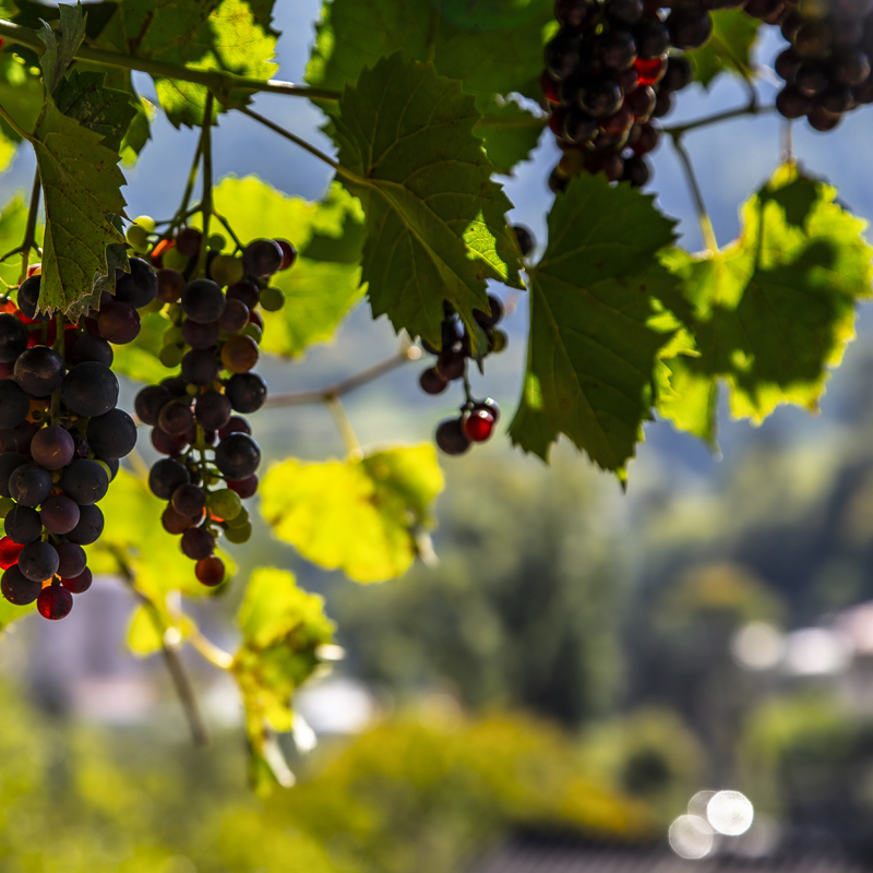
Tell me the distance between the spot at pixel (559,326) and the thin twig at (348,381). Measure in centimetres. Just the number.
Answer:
20.5
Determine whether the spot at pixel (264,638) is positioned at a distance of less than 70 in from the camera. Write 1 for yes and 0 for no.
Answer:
1
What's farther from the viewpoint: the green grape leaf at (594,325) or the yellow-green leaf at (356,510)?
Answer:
yellow-green leaf
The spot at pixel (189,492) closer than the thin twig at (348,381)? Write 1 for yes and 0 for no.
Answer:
1
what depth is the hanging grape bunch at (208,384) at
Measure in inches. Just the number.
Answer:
21.6
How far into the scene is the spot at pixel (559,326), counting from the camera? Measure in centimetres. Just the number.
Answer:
61.3
